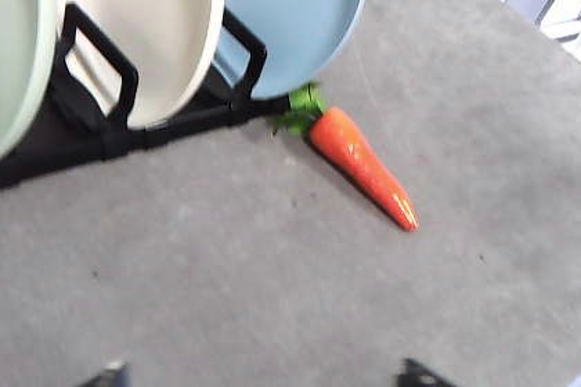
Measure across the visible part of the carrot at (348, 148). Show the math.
Actual span ≈ 15.6 cm
Edge pixels: (291, 100), (411, 201)
Span in the image = √((411 - 291)² + (201 - 100)²) = 157 px
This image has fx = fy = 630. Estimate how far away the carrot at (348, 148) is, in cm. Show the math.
Depth = focal length · actual span / span in the image = 630 · 15.6 / 157 = 62.6 cm
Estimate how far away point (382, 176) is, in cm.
58.5
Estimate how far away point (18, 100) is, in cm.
40.1
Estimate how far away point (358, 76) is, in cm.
74.4
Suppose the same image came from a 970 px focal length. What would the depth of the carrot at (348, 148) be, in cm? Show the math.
Depth = focal length · actual span / span in the image = 970 · 15.6 / 157 = 96.4 cm
